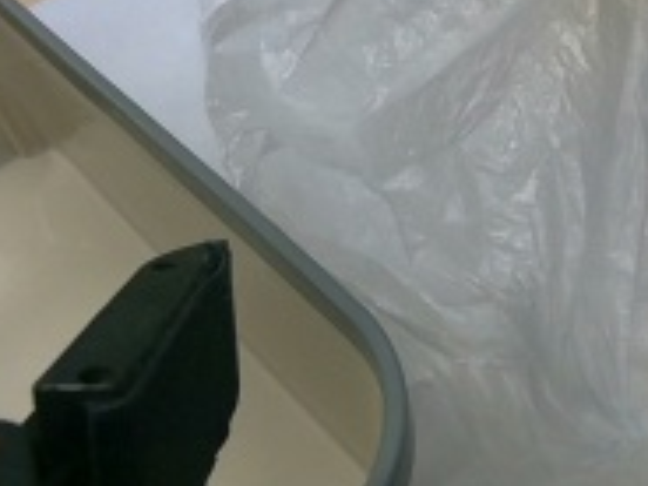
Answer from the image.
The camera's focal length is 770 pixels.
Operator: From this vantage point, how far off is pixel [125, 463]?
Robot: roughly 3 inches
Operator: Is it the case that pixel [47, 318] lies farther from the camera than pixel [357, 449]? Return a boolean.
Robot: true
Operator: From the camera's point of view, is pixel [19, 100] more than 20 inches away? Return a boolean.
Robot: false
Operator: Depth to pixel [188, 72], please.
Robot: roughly 14 inches
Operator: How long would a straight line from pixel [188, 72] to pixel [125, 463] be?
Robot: roughly 12 inches
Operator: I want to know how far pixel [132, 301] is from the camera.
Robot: roughly 3 inches
